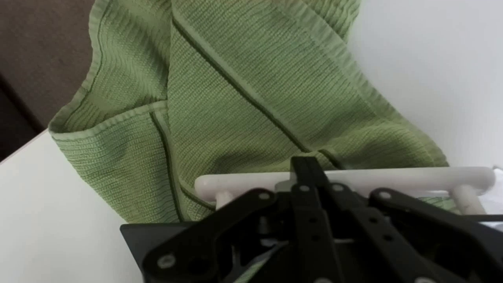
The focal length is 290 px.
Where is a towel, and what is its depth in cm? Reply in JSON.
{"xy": [243, 102], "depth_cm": 21.2}
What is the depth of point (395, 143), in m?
0.214
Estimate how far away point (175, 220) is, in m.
0.245
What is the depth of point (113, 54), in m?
0.215
